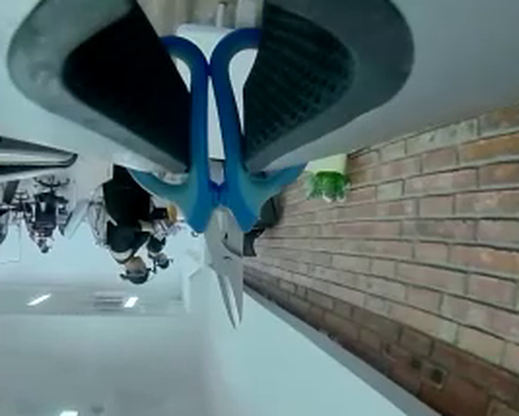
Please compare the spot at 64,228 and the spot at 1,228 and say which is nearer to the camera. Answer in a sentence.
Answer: In the comparison between the spot at 64,228 and the spot at 1,228, the closer to the camera is the spot at 1,228.
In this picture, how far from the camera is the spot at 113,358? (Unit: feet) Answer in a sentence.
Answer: The picture puts the spot at 113,358 at a depth of 10.3 feet.
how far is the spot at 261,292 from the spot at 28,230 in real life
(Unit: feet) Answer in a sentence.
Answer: From the spot at 28,230 to the spot at 261,292 it is 17.6 feet.
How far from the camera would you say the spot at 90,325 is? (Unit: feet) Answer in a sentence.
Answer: The spot at 90,325 sits 10.4 feet from the camera.
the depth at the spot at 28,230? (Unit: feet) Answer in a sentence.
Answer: The spot at 28,230 appears at a camera distance of 15.9 feet.
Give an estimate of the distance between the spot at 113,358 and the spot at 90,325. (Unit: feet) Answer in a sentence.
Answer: The spot at 90,325 lies at a distance from the spot at 113,358 of about 1.8 feet.
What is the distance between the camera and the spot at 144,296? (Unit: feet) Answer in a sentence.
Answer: The spot at 144,296 lies at roughly 16.0 feet from the camera.
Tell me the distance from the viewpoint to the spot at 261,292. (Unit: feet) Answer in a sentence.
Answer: The spot at 261,292 sits 6.6 feet from the camera.
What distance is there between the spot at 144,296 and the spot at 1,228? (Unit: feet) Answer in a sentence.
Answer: Between the spot at 144,296 and the spot at 1,228, the distance is 9.7 feet.
